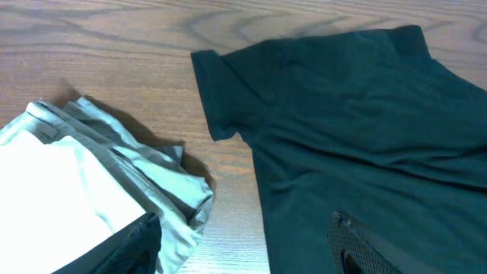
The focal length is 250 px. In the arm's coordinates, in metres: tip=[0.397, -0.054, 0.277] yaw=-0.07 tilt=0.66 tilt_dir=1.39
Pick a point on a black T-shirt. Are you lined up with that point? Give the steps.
Black T-shirt: pixel (357, 129)
Where the gripper would land, going straight down: (227, 196)
Gap right in the image ≈ 0.210 m
Gap up in the image ≈ 0.107 m
Image right, in the arm's axes = (cos(yaw), sin(yaw)) = (cos(-0.07), sin(-0.07)) = (0.998, -0.070)
Image up, in the arm's axes = (-sin(yaw), cos(yaw)) = (0.070, 0.998)
Move = gap right × image right + gap up × image up = 0.210 × (0.998, -0.070) + 0.107 × (0.070, 0.998) = (0.217, 0.092) m
Goal = tip + move = (0.397, -0.054) + (0.217, 0.092) = (0.614, 0.038) m
Length of the move = √(0.217² + 0.092²) = 0.236 m
Lined up (within 0.02 m)? 0.236 ≥ 0.02, so no
